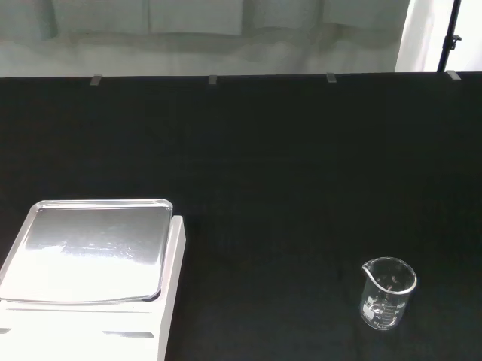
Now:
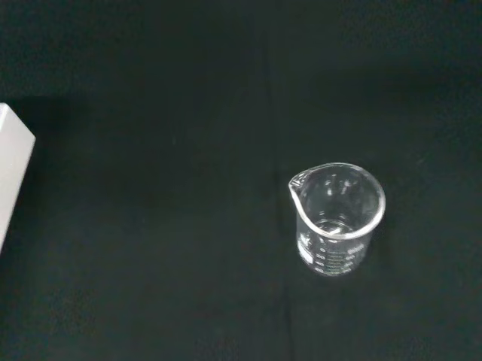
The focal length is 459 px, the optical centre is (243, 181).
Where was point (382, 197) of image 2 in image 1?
[415, 276]
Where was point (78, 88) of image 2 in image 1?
[207, 212]
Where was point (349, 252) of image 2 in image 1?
[397, 307]
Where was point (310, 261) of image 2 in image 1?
[372, 317]
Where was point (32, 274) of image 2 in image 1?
[195, 318]
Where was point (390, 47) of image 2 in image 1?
[401, 203]
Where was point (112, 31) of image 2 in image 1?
[224, 180]
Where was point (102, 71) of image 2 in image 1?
[222, 202]
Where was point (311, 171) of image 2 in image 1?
[376, 259]
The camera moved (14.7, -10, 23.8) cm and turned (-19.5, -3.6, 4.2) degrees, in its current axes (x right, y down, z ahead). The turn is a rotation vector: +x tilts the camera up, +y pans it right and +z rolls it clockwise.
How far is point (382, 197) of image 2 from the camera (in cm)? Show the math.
Same point in image 1: (415, 276)
Lens distortion: small
With the camera's turn undone = (415, 276) rotated by (19.5, 3.6, -4.2) degrees = (448, 104)
Shift in y = 104 − 197 = -93 px
Pixels from centre = 104 − 181 = -77 px
Depth = (focal length × move down − pixels from centre × move ahead) ÷ shift = (459 × (-10) − (-77) × 23.8) ÷ (-93) = (-4590 − (-1832.6)) ÷ (-93) = -2757.4 ÷ (-93) = 29.6 cm
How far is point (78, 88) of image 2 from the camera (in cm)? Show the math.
Same point in image 1: (207, 212)
Lens distortion: small
With the camera's turn undone = (207, 212) rotated by (19.5, 3.6, -4.2) degrees = (232, 54)
Shift in x = 232 − 78 = 154 px
Pixels from centre = 232 − 243 = -11 px
Depth = (focal length × move right − pixels from centre × move ahead) ÷ shift = (459 × 14.7 − (-11) × 23.8) ÷ 154 = (6747.3 − (-261.8)) ÷ 154 = 7009.1 ÷ 154 = 45.5 cm
